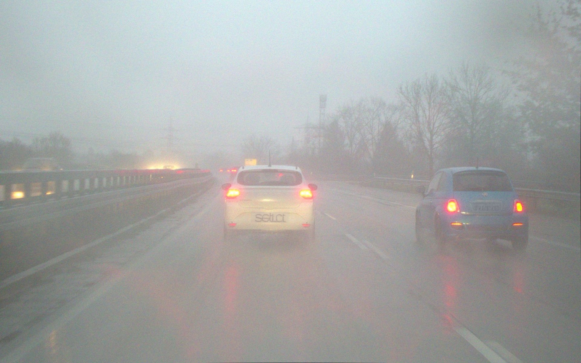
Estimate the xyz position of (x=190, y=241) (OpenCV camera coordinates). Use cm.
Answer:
(-169, 109, 1791)

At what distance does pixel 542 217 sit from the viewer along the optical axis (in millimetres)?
17424

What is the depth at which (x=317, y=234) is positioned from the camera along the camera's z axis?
18.2 m

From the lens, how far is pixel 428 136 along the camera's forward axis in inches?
692

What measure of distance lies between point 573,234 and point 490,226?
4.72 ft

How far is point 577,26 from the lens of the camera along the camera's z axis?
142 feet

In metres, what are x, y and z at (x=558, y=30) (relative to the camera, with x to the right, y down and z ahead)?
(10.57, -5.75, 40.65)

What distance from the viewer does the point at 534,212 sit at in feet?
57.1

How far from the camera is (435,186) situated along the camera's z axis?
17.5m

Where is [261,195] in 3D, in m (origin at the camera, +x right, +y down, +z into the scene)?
(-0.47, 0.31, 18.16)

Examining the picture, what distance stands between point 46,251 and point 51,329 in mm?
6906

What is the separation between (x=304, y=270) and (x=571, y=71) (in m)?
24.9

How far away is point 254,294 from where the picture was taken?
59.5ft

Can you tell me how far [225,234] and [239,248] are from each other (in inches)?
13.8

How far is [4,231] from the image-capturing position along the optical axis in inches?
548

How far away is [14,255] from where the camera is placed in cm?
1521

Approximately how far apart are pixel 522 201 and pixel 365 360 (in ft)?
32.6

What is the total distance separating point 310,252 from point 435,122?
123 inches
